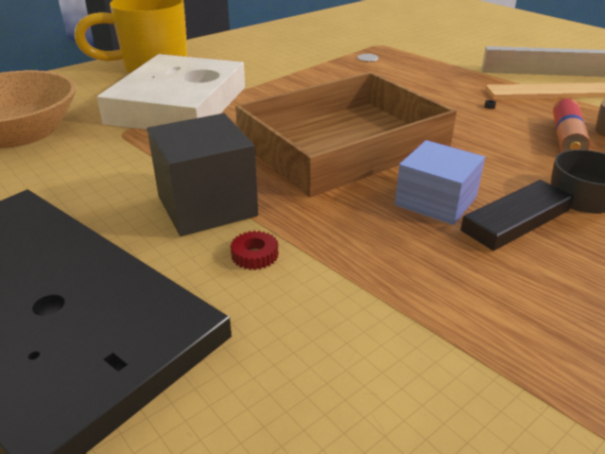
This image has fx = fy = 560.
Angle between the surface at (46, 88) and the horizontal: 55 degrees
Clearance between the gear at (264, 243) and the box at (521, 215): 115 mm
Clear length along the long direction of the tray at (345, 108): 131 mm
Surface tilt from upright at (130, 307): 90 degrees
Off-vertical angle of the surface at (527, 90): 88 degrees
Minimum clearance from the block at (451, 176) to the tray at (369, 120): 24 mm
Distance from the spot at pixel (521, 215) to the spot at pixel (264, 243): 159 mm
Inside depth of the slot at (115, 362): 6 mm
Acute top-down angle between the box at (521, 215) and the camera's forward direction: 55 degrees
